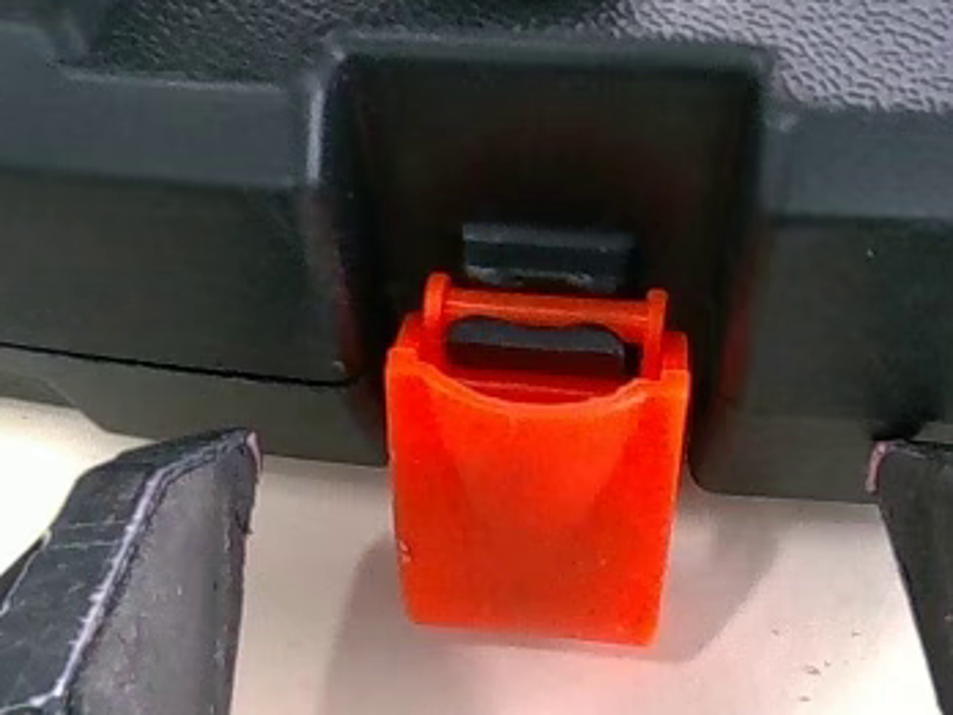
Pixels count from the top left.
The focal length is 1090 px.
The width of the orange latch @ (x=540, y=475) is 28mm.
